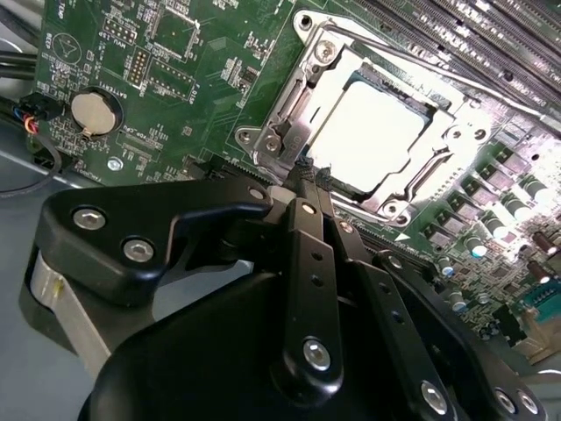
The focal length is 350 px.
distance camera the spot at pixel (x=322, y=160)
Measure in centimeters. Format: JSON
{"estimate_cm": 16.2}
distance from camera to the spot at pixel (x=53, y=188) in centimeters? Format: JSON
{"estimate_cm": 17.0}
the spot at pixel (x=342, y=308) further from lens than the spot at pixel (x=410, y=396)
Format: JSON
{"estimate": true}
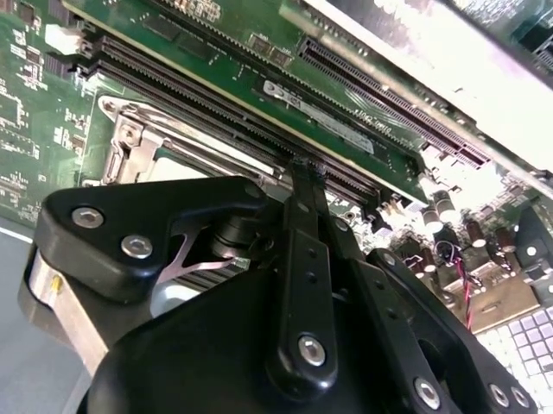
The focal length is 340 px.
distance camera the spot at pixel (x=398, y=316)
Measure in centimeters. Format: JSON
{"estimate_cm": 8.2}
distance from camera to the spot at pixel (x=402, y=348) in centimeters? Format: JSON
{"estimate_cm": 7.2}
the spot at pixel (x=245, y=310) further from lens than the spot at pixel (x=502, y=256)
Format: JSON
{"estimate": false}
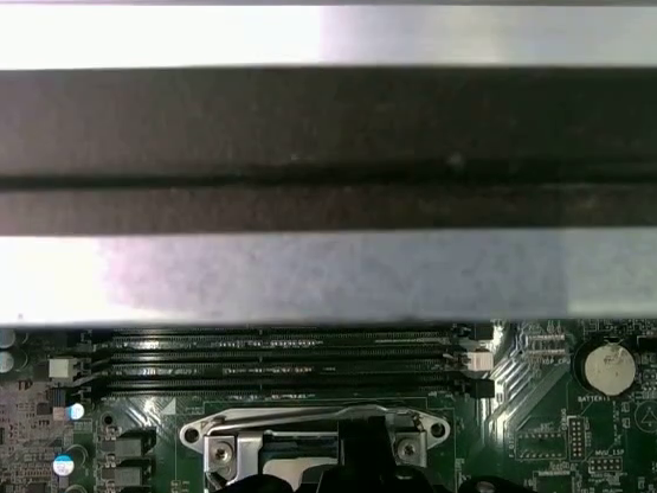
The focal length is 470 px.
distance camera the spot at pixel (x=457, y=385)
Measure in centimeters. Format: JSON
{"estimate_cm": 17.2}
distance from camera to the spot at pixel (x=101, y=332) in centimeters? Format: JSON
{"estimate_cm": 17.4}
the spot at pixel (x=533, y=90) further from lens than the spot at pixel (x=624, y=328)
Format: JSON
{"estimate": false}
